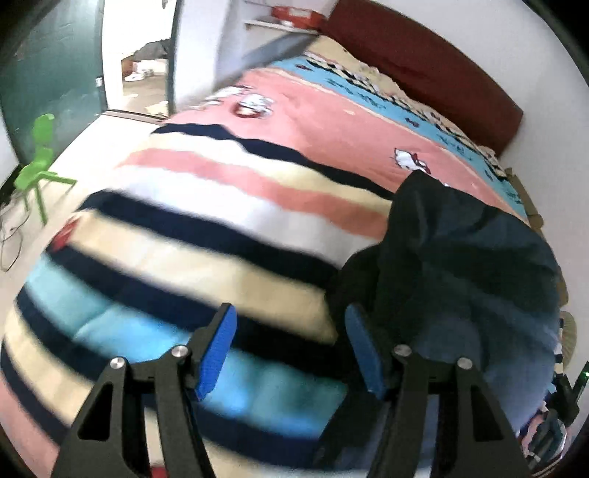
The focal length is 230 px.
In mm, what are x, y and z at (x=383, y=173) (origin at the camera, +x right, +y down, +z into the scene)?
(173, -140, 385)

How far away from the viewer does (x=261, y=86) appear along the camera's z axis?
19.58 inches

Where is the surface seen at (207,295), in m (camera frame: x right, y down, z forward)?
(-0.074, 0.043, 0.188)

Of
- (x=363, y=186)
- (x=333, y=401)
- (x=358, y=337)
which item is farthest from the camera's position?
(x=363, y=186)

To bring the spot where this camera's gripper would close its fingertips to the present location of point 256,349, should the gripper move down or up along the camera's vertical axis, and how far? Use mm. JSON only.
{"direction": "down", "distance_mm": 49}

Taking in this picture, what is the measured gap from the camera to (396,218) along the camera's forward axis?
189 millimetres

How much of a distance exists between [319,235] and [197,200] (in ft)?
0.48

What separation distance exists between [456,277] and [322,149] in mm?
300

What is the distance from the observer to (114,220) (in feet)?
0.67

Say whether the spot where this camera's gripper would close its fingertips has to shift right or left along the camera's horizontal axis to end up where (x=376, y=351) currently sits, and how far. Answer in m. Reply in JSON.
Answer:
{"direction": "right", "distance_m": 0.033}

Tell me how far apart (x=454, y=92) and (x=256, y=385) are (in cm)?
166.1

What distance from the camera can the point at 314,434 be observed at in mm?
137

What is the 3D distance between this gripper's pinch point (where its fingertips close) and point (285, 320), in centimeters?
6.9

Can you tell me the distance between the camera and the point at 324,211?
27.5 centimetres

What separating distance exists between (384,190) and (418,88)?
4.058 feet

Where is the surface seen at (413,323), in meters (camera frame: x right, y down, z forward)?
(0.078, 0.048, 0.123)

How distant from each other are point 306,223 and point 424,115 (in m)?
1.14

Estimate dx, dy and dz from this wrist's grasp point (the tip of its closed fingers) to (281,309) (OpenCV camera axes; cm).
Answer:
(-0.8, 2.0, 6.7)

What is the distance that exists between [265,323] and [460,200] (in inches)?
8.77

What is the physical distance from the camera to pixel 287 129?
36.7 cm

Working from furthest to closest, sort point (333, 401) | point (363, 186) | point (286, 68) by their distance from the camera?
point (286, 68), point (363, 186), point (333, 401)

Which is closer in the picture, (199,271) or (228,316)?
(228,316)

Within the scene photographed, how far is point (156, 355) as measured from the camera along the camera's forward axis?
0.493ft

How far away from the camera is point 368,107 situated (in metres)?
0.67

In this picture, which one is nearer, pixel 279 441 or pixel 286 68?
pixel 279 441

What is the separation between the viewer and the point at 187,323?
0.562ft

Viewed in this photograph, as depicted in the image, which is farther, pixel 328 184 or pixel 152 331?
pixel 328 184
